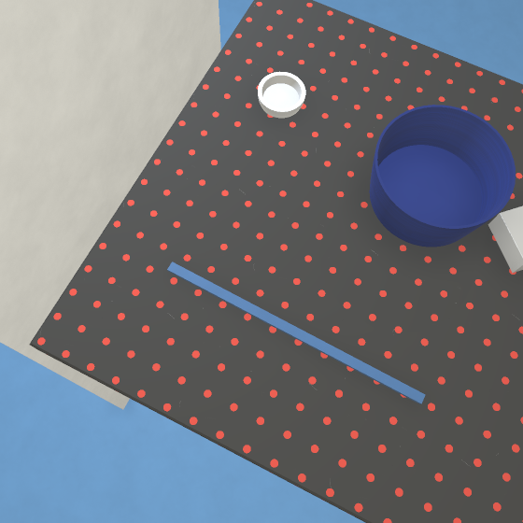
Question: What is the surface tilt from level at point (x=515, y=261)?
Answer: about 90°

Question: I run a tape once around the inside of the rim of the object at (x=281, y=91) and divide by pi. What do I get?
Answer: about 1.8 in

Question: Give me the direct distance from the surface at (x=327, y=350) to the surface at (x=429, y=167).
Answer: about 9.5 in

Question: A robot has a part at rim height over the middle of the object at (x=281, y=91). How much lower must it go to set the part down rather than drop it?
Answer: about 0.5 in

